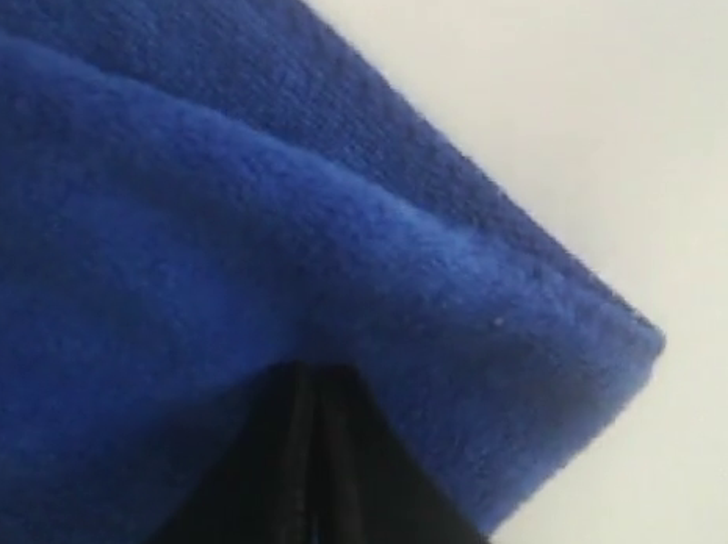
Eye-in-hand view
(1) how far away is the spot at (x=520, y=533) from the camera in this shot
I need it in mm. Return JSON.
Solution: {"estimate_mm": 135}
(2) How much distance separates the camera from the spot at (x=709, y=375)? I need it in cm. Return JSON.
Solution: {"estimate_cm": 13.5}
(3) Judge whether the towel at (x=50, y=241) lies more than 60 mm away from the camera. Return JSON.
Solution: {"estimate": true}
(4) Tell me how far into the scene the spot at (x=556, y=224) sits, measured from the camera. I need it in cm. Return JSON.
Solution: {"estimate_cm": 11.8}
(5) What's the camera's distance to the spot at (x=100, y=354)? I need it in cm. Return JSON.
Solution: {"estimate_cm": 10.6}
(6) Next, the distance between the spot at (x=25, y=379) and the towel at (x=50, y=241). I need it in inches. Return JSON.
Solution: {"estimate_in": 0.8}
